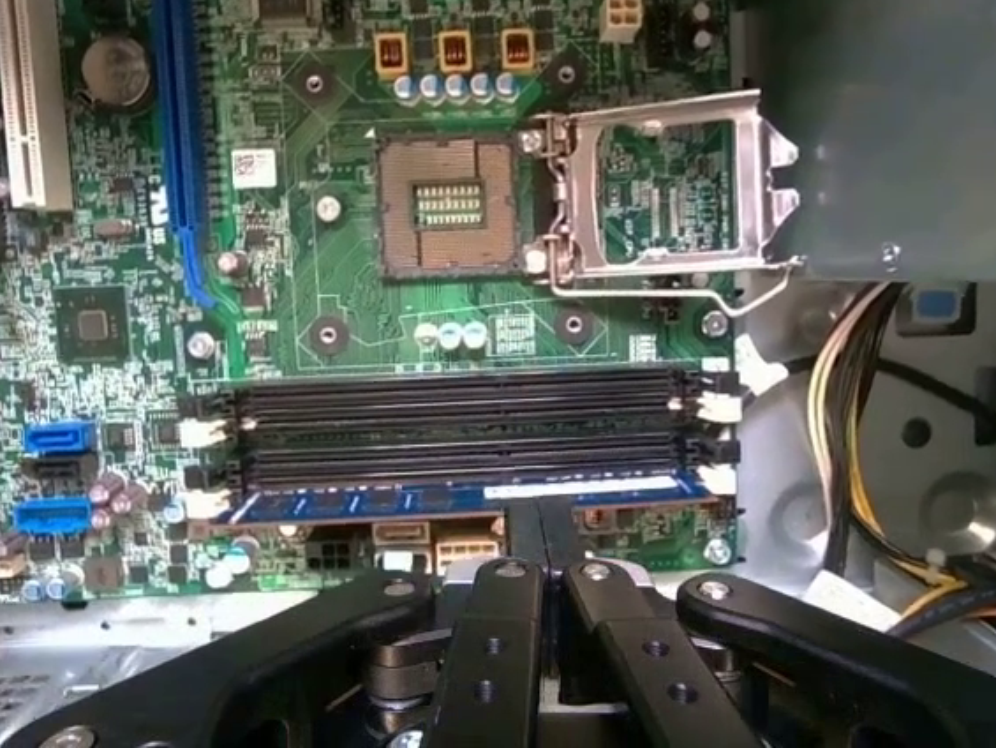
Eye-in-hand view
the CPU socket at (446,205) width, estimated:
3.9 cm
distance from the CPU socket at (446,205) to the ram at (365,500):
8.9 cm
